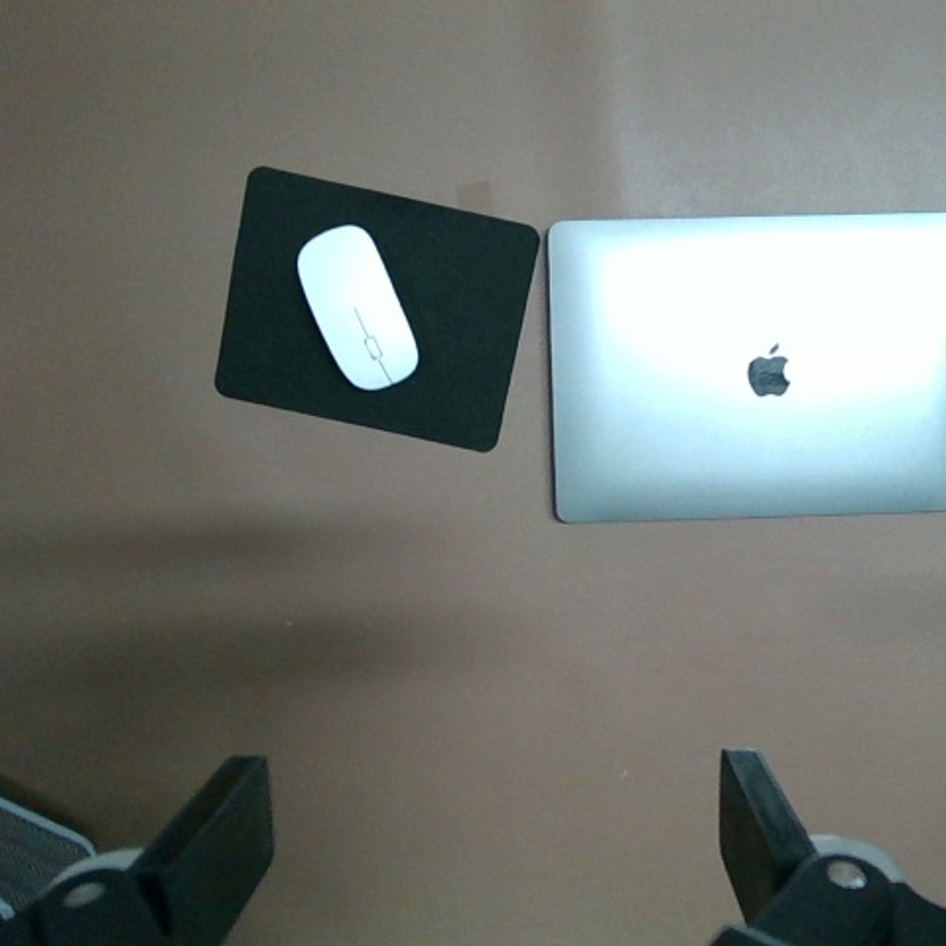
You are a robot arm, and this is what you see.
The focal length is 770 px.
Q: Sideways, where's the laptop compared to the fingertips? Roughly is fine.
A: Right 154 mm
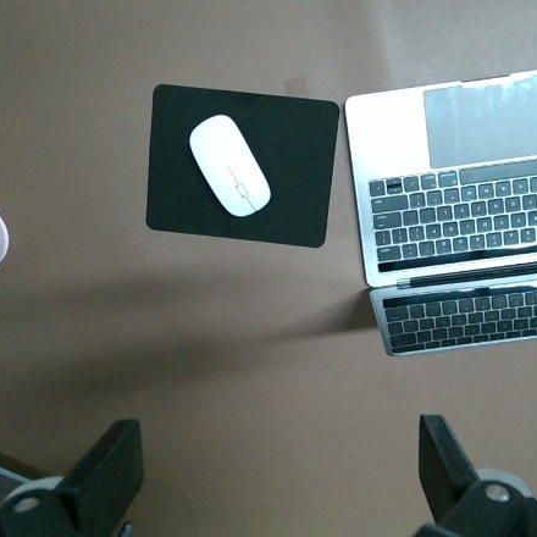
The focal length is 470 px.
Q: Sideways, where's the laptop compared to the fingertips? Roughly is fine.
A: Right 207 mm
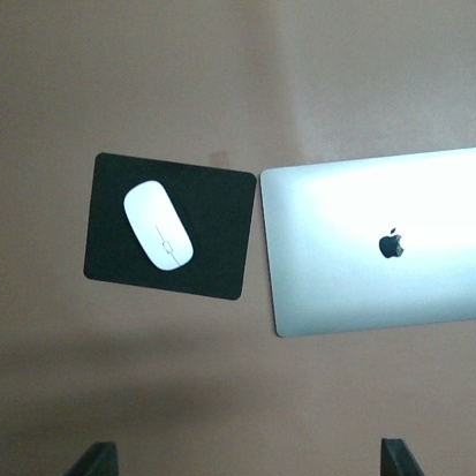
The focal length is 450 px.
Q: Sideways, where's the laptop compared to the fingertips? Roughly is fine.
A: Right 155 mm
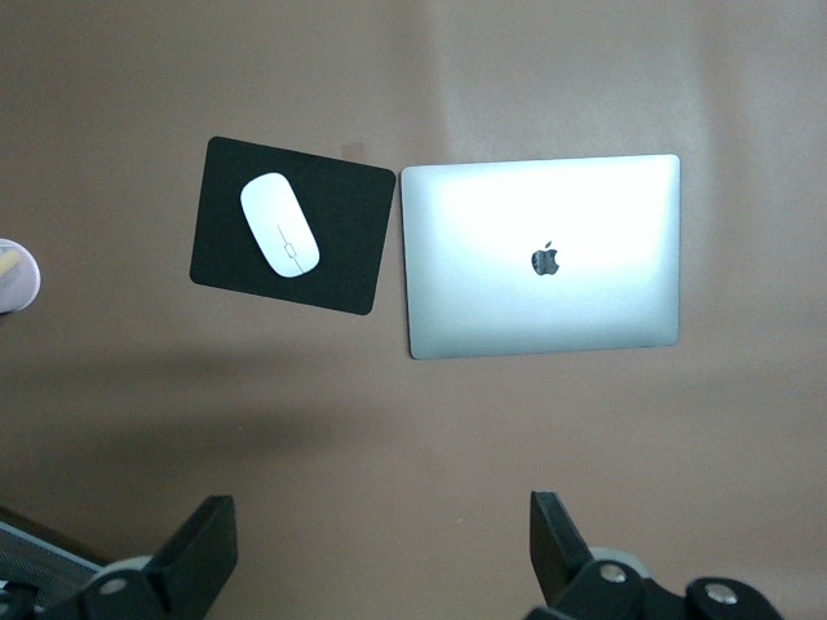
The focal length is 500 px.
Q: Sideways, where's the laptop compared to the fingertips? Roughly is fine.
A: Right 138 mm
